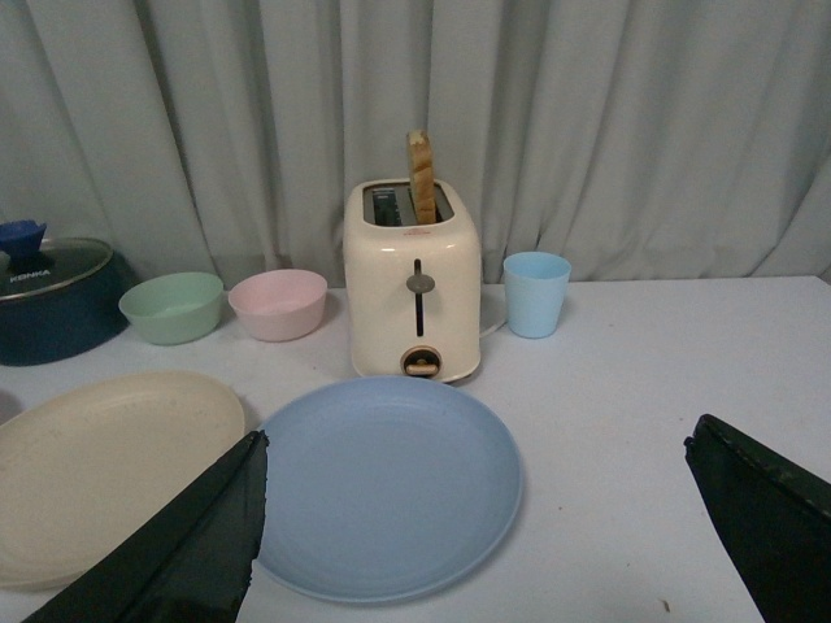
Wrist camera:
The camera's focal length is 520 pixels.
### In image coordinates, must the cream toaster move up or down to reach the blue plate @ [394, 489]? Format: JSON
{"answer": "down"}

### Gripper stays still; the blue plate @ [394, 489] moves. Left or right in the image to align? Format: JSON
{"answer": "right"}

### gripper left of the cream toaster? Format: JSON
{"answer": false}

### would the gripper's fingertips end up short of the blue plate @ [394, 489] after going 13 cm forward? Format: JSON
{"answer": true}

